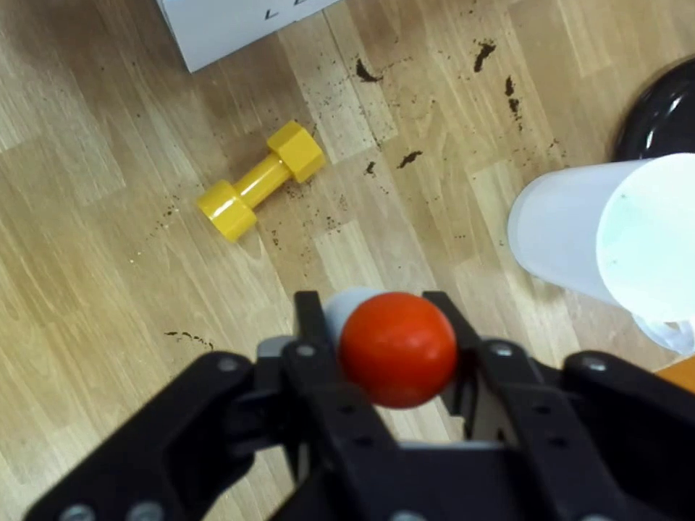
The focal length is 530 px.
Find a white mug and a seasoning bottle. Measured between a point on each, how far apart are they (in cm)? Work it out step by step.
White mug: at (570, 229), depth ≈ 25.2 cm
Seasoning bottle: at (397, 350), depth ≈ 13.0 cm
Gap across the image ≈ 11.6 cm
Depth gap = 25.2 − 13.0 = 12.2 cm
Total distance = √(gap across the image² + depth gap²) = √(11.6² + 12.2²) = 16.8 cm
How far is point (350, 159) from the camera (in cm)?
29.9
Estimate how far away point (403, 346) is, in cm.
13.0
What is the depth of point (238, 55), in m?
0.286
